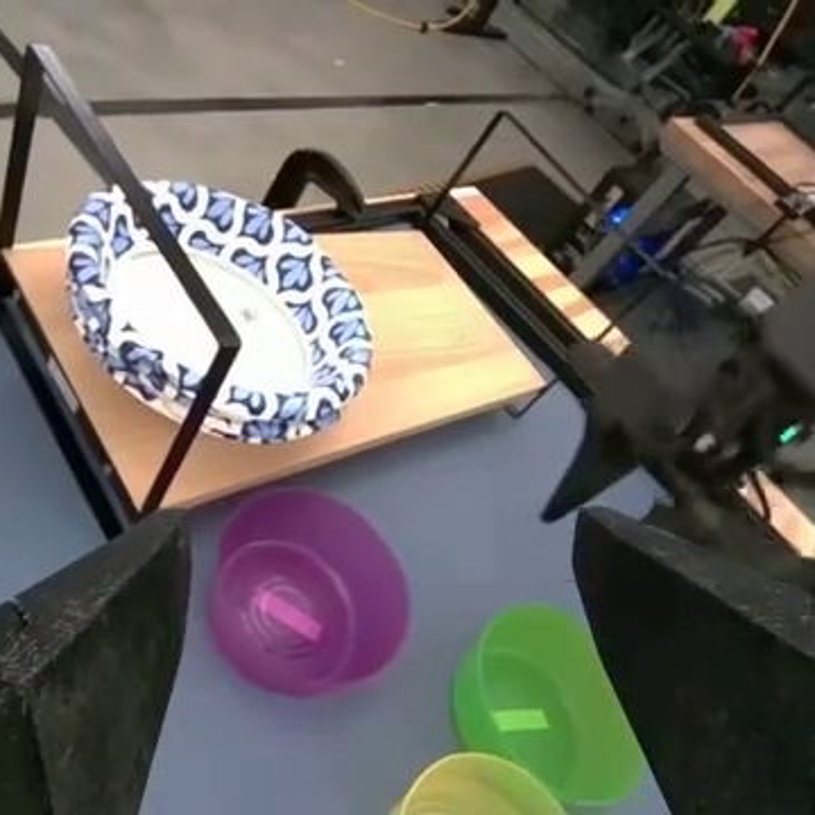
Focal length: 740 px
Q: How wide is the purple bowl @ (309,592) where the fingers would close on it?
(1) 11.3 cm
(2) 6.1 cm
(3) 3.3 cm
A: (1) 11.3 cm
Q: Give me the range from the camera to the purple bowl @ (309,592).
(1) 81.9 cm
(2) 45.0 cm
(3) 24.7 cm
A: (2) 45.0 cm
